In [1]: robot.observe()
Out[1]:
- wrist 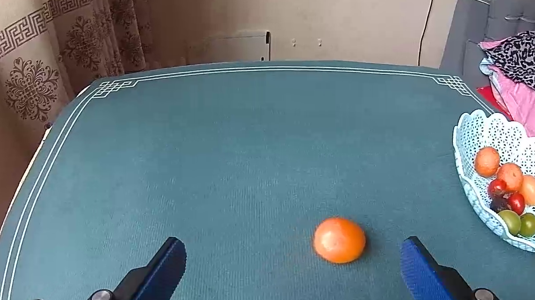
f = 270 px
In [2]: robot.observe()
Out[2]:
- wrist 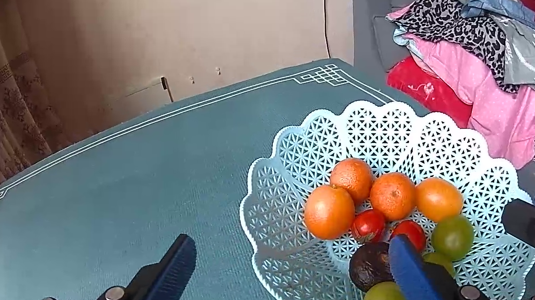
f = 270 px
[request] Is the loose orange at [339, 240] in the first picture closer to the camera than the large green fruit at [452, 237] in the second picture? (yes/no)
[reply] no
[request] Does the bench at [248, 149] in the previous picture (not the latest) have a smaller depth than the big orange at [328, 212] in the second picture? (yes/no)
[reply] no
